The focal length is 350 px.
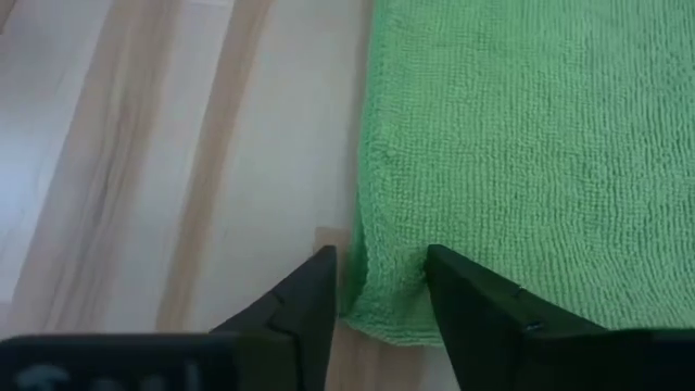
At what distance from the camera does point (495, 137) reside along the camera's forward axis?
0.400 ft

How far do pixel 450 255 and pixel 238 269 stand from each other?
64mm

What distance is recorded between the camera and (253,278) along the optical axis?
0.364 feet

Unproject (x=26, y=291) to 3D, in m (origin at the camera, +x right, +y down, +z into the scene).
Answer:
(-0.099, 0.029, 0.107)

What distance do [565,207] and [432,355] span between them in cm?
6.6

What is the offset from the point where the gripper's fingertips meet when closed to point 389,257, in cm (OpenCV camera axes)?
(0.2, 0.0, 0.0)

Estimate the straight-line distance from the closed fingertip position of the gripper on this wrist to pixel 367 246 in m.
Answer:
0.006

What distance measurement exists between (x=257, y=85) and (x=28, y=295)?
97mm

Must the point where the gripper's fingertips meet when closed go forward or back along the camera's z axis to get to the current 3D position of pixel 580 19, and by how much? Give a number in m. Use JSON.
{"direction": "forward", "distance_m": 0.024}

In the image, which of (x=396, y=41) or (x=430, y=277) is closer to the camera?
(x=430, y=277)

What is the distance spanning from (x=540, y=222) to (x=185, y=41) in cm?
13.9

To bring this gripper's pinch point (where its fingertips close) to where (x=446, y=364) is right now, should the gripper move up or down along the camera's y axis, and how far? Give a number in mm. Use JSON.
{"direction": "down", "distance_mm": 32}

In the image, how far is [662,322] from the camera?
0.365 feet

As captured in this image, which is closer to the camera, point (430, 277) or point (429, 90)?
point (430, 277)

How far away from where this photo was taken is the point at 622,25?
13.4 cm

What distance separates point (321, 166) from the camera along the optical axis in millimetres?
120

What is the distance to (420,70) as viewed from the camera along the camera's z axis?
127 millimetres

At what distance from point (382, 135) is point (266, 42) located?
55 mm

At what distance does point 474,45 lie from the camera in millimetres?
130

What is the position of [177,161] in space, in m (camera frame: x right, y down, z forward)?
(-0.057, -0.012, 0.118)

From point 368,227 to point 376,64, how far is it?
0.059m

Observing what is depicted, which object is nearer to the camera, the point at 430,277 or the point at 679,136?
the point at 430,277

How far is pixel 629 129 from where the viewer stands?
126 mm

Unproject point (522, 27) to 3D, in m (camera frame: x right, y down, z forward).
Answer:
(0.065, -0.064, 0.132)

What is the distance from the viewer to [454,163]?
119 mm
